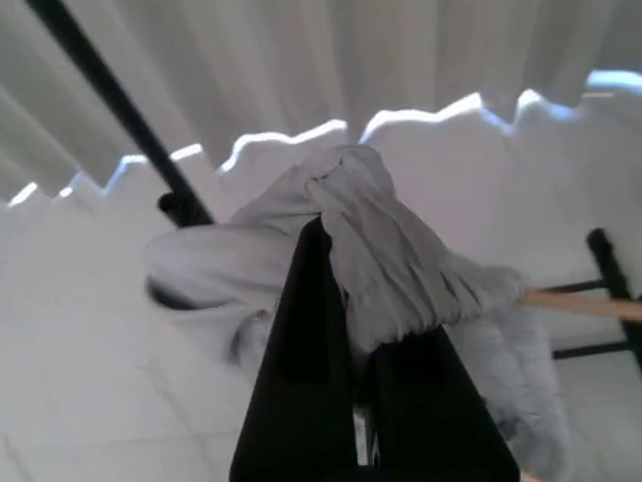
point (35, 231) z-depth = 1.48 meters.
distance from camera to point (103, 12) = 1.02 meters.
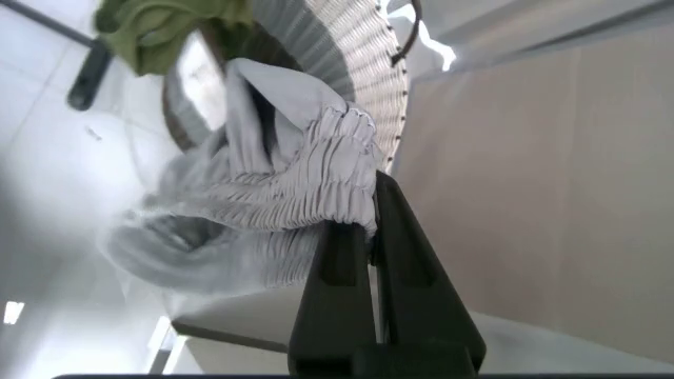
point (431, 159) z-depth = 1.14 meters.
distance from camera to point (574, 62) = 0.93 meters.
